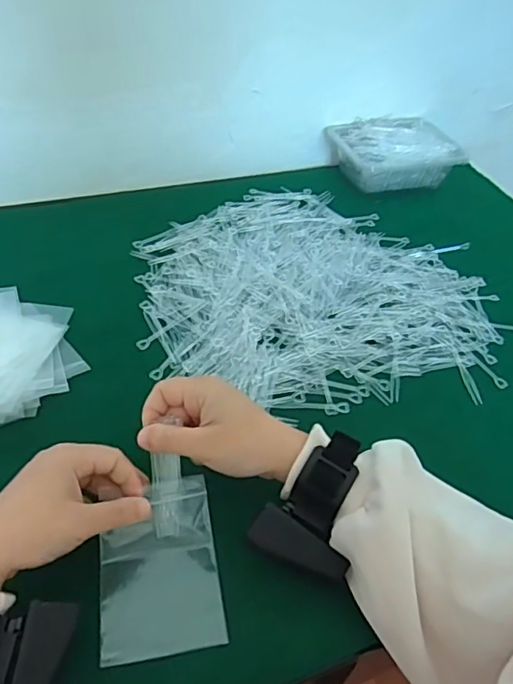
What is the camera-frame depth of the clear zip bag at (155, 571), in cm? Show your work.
Edges: (184, 476), (184, 652)
Real size across the line of sight ≈ 12.4 cm
Size in pixels = 652 − 476 = 176 px
Focal length ≈ 550 px
Distance = focal length × real size / size in pixels = 550 × 12.4 / 176 = 38.8 cm
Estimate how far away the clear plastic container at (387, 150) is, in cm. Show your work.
Edges: (335, 161), (464, 150)
Real size across the line of sight ≈ 19.0 cm
Size in pixels = √((464 − 335)² + (161 − 150)²) = 129 px
Distance = focal length × real size / size in pixels = 550 × 19.0 / 129 = 81.0 cm
